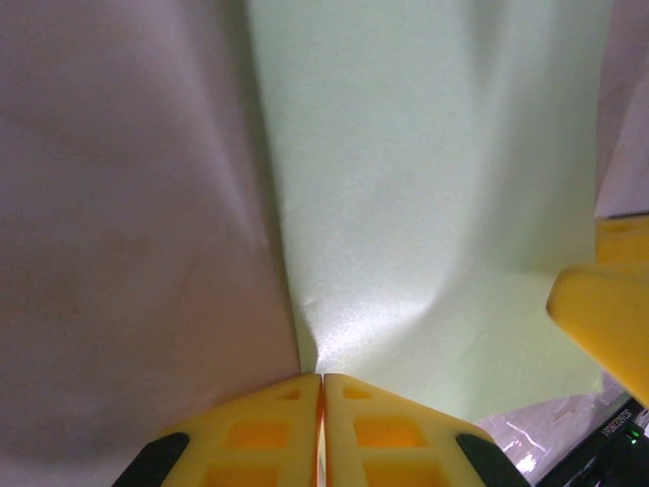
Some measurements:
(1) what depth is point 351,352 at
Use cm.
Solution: 9.4
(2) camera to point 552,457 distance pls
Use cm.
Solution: 26.1
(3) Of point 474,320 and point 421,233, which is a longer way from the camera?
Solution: point 474,320
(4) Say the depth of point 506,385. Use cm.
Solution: 15.7
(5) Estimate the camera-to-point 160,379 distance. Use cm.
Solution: 6.9
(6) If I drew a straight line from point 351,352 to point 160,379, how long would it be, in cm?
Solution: 4.3
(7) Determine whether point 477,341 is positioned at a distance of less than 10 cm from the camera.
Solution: No.
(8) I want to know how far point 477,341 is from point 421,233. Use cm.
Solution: 5.6
